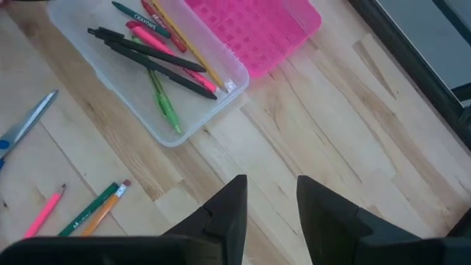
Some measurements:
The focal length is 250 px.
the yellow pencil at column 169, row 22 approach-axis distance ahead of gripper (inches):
10.3
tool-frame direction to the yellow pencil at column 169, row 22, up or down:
up
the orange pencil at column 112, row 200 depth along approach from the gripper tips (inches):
5.9
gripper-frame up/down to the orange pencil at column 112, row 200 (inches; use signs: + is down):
4.2
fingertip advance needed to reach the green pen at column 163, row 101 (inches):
8.3
